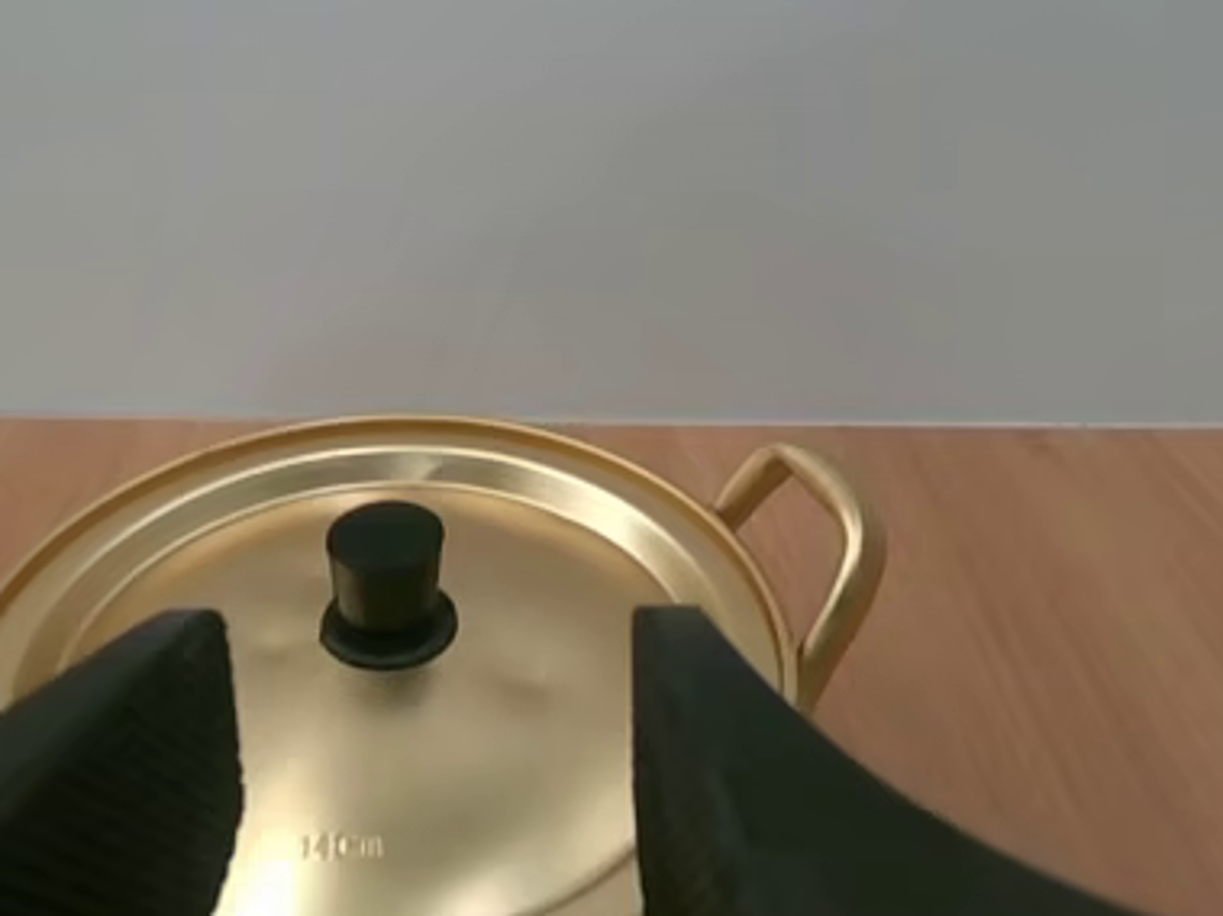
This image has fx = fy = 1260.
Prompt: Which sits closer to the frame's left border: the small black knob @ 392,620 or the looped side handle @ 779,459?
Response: The small black knob

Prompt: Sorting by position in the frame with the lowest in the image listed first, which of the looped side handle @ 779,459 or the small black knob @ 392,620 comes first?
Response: The small black knob

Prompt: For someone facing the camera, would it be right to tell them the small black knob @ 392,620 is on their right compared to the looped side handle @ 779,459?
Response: Yes

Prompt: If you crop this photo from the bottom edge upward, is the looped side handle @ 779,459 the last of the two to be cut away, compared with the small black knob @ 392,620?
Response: Yes

